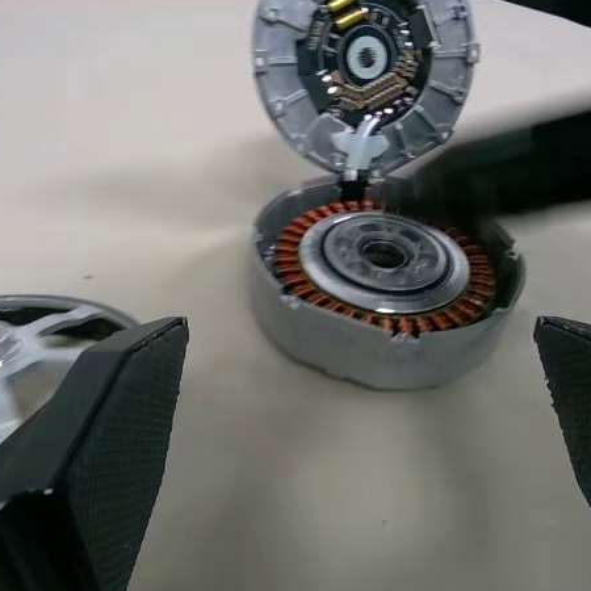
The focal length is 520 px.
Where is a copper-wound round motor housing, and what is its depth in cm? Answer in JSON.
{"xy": [390, 347], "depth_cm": 15.2}
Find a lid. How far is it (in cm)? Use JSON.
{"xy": [364, 59], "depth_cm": 20.4}
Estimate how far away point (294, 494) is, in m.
0.136
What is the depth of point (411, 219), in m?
0.197
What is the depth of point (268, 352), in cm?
17.4
